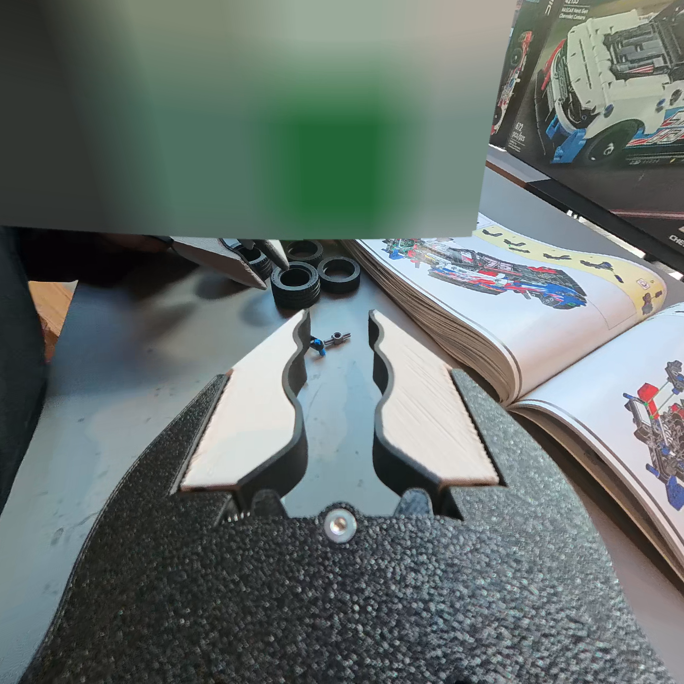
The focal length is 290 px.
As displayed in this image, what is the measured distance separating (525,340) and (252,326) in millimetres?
205

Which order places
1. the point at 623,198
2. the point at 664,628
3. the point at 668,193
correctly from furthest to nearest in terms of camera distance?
the point at 623,198 → the point at 668,193 → the point at 664,628

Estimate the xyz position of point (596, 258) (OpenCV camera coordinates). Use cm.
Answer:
(23.6, -7.7, 26.7)

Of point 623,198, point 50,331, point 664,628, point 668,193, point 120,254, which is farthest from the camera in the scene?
point 50,331

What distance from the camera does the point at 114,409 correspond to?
192 mm

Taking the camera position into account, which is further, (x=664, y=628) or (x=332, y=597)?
(x=664, y=628)

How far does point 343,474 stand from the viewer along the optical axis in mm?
171

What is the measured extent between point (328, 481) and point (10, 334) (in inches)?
8.50

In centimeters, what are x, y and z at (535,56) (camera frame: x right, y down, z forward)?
(30.3, -44.6, 44.8)

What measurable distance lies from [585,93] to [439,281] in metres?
0.415

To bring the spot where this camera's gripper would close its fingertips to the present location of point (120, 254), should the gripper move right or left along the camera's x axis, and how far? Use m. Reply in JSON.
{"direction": "left", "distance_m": 0.218}

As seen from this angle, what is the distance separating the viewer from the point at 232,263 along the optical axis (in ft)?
0.634

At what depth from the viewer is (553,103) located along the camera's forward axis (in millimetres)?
438

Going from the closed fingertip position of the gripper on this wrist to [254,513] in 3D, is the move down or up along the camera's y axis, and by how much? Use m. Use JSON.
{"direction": "down", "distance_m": 0.048}

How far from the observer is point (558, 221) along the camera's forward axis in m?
0.373

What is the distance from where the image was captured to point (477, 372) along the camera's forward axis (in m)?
0.220

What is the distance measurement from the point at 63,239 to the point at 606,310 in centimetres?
45.1

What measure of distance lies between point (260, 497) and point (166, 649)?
0.023 m

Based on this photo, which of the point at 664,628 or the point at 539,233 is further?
the point at 539,233

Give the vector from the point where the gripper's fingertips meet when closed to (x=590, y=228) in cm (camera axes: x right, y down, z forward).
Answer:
(31.7, -13.0, 21.3)

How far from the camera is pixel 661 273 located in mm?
308

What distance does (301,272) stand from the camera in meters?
0.266

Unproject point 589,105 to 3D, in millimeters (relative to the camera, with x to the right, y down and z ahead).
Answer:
(340, -325, 395)

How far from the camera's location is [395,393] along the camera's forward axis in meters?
0.086

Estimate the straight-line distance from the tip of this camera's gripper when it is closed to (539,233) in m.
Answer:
0.338

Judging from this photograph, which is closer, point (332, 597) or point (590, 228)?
point (332, 597)
